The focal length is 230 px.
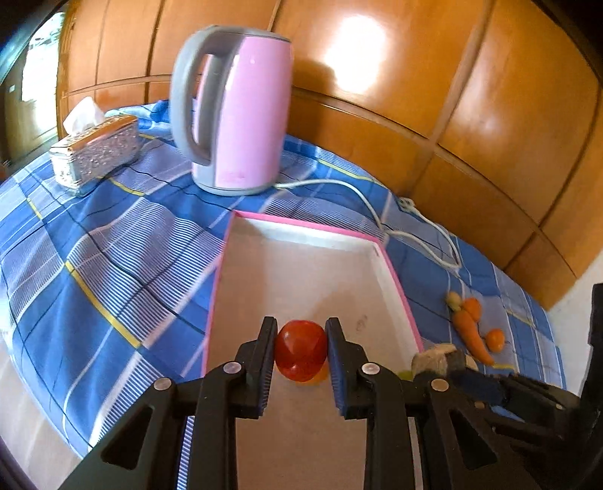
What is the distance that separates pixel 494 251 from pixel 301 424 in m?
0.611

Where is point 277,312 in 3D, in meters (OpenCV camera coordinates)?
(-0.020, 0.046, 0.208)

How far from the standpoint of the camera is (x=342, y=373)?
3.05 inches

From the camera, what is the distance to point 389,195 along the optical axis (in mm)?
425

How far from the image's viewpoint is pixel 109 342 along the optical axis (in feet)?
0.446

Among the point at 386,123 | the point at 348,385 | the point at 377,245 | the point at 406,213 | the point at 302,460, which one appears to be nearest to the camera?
the point at 348,385

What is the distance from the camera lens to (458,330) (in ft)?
0.849

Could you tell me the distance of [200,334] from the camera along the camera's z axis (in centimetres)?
17.6

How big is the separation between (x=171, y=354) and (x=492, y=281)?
1.856ft

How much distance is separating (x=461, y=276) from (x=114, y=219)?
566 mm

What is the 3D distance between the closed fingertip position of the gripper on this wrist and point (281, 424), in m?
0.087

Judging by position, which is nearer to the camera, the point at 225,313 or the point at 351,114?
the point at 225,313

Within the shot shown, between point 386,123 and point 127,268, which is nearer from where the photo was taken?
point 127,268

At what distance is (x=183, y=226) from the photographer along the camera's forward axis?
0.254 m

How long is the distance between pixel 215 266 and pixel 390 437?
8.52 inches

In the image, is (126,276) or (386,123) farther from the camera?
(386,123)

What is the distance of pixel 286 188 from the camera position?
1.187ft

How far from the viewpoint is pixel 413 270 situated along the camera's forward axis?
0.310m

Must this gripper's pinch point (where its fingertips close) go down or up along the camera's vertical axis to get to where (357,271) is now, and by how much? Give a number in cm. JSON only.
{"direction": "up", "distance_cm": 2.4}

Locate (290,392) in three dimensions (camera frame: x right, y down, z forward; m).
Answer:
(-0.007, 0.102, 0.161)

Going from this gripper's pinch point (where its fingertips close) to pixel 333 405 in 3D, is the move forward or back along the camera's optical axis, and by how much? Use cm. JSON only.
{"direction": "forward", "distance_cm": 3.1}

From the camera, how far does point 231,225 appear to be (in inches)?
9.32

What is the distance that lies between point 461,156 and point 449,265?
0.794ft

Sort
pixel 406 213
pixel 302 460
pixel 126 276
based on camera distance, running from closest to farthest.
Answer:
pixel 302 460 → pixel 126 276 → pixel 406 213

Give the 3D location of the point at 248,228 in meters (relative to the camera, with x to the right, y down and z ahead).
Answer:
(-0.058, -0.038, 0.257)

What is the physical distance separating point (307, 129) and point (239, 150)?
22.7 cm

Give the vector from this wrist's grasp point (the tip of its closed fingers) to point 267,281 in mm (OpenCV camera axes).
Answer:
(-32, -16, 98)
